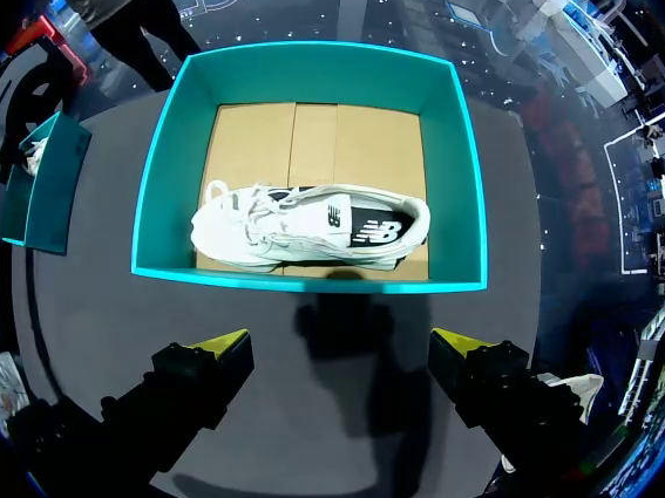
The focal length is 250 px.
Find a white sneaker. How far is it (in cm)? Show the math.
Position in the image: (258, 227)
Edge pixels: (309, 260), (311, 187)
Size in the image = √((311 - 309)² + (260 - 187)²) = 73 px
Actual size ≈ 7.5 cm
Distance from the camera = focal length × actual size / size in the image = 250 × 7.5 / 73 = 25.7 cm
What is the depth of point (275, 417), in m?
0.316
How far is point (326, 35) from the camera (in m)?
0.640
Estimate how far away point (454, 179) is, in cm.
28.0
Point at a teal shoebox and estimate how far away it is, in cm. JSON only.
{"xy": [279, 72], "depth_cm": 28.6}
